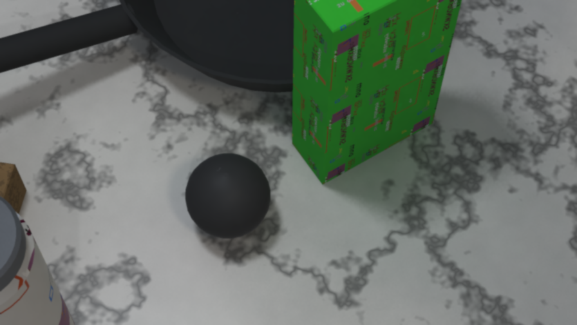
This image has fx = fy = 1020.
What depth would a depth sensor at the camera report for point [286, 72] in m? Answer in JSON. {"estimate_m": 0.72}
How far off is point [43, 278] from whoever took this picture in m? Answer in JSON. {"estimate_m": 0.53}
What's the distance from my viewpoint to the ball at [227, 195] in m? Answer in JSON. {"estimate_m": 0.61}
